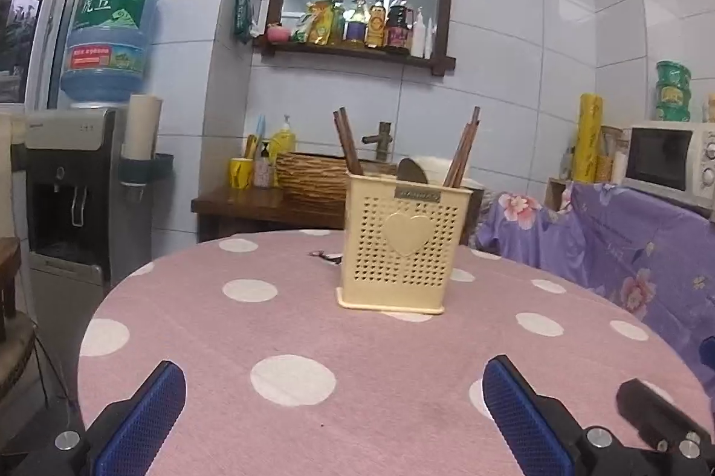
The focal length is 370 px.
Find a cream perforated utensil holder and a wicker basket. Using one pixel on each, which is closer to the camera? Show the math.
Cream perforated utensil holder: at (401, 235), depth ≈ 41.0 cm
Wicker basket: at (310, 178), depth ≈ 101.2 cm
Compare the depths: 41.0 < 101.2
Closer to the camera: cream perforated utensil holder
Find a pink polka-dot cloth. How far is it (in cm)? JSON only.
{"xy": [327, 429], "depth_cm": 23.5}
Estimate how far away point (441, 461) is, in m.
0.21
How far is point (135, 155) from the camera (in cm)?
81.3
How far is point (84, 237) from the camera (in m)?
0.83
